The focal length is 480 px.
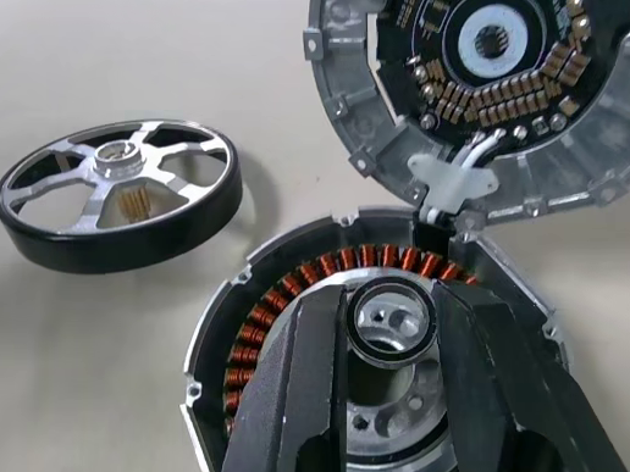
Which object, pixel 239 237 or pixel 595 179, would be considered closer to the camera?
pixel 595 179

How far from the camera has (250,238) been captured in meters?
0.184

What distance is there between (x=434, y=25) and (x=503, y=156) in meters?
0.038

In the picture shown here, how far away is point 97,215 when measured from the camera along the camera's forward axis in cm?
15.5

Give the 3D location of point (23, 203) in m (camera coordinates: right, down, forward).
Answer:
(-0.098, -0.011, 0.165)

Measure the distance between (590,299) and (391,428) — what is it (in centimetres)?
8.7

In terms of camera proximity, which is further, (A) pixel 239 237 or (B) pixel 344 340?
(A) pixel 239 237

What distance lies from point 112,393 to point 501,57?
148 millimetres

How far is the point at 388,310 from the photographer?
0.109 m

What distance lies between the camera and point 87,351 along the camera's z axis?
0.164 m

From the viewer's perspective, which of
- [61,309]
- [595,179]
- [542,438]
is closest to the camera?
[542,438]

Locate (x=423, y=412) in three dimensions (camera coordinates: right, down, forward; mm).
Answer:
(23, 37, 99)

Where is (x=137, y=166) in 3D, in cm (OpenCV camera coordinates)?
(-6.2, -2.5, 17.3)

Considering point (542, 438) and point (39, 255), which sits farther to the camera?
point (39, 255)

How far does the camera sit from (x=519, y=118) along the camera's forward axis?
122 mm

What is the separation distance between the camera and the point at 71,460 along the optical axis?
0.141m

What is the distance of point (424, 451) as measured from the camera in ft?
0.316

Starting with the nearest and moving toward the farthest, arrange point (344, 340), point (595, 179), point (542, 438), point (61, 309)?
point (542, 438) → point (344, 340) → point (595, 179) → point (61, 309)

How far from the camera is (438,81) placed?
0.412 feet

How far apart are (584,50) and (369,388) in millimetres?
92

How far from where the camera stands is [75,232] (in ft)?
0.490

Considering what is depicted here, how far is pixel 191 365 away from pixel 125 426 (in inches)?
1.64
